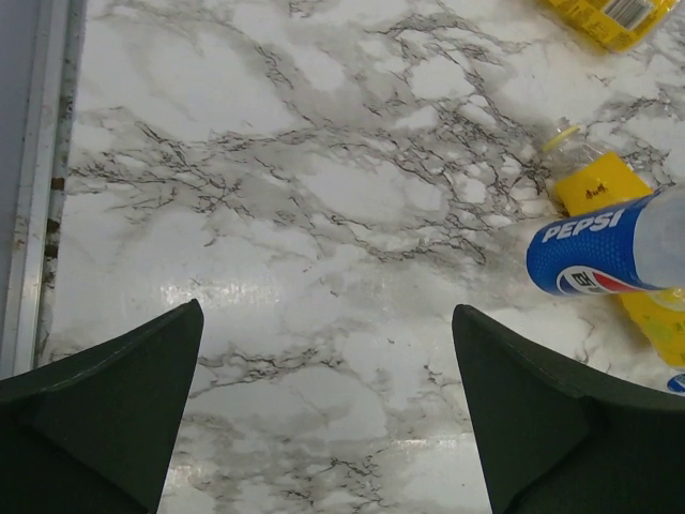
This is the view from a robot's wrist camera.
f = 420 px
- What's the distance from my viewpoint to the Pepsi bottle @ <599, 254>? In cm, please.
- It's about 23.9 cm away.
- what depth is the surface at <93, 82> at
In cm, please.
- I'd estimate 27.8 cm.
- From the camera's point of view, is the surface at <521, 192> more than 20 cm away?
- yes
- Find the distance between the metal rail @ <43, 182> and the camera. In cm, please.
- The metal rail @ <43, 182> sits about 27.0 cm away.
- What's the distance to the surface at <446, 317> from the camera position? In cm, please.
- 31.9 cm from the camera.
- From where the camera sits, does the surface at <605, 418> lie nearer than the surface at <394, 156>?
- yes
